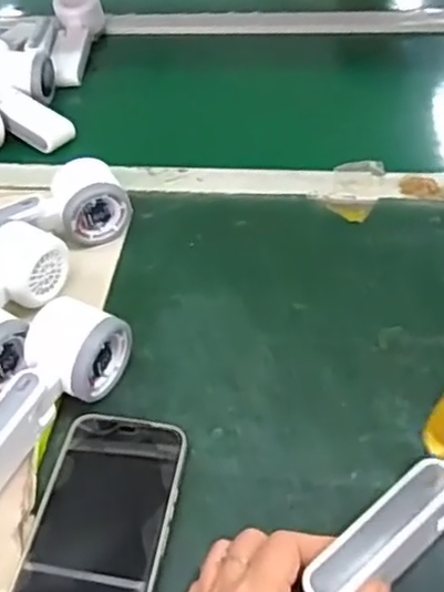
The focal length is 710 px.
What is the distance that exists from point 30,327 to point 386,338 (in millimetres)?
251

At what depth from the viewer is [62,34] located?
0.840 metres

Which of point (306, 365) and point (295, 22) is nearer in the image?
point (306, 365)

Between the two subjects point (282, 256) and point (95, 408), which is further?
point (282, 256)

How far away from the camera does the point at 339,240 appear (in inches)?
23.52

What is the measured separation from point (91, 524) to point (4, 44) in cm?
59.8

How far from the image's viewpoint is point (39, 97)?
751 mm

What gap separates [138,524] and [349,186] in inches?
14.07

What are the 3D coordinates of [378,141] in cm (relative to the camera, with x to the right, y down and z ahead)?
(43.4, -43.5, 200.4)

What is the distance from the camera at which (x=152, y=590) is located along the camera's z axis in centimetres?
39.6

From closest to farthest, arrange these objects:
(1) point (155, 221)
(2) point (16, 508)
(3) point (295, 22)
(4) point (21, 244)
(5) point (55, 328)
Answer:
(2) point (16, 508) < (5) point (55, 328) < (4) point (21, 244) < (1) point (155, 221) < (3) point (295, 22)

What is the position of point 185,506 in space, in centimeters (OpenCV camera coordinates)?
(-2.3, 12.3, 43.4)

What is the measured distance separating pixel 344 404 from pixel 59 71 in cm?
52.4

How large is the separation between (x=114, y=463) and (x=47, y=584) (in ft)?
0.261

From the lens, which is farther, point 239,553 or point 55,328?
point 55,328

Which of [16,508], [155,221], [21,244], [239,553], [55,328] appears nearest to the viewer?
[239,553]

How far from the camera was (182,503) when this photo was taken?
17.13 inches

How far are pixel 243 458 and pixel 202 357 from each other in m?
0.083

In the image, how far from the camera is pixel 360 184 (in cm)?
64.2

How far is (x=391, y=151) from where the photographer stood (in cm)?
202.7

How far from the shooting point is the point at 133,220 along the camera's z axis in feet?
2.038

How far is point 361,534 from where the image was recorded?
0.381m

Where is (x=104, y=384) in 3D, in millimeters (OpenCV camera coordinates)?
(-81, 60, 491)
